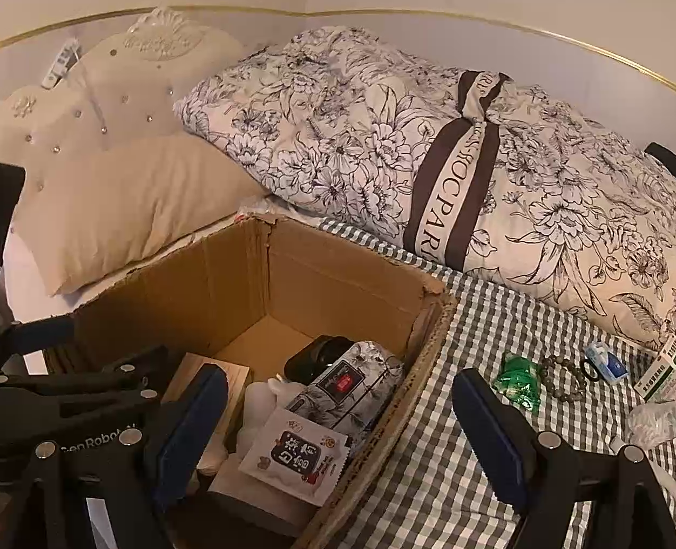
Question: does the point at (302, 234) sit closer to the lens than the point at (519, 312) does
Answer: yes

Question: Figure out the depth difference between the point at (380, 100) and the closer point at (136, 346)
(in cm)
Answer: approximately 34.3 centimeters

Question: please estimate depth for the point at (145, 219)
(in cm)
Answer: approximately 49.6 centimeters

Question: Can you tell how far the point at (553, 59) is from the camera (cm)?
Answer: approximately 82.3 centimeters

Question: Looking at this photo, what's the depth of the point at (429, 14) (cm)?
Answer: approximately 102.1 centimeters

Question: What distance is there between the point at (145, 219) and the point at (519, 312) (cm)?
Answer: approximately 62.6 centimeters

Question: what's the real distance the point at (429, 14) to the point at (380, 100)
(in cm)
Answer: approximately 88.4 centimeters

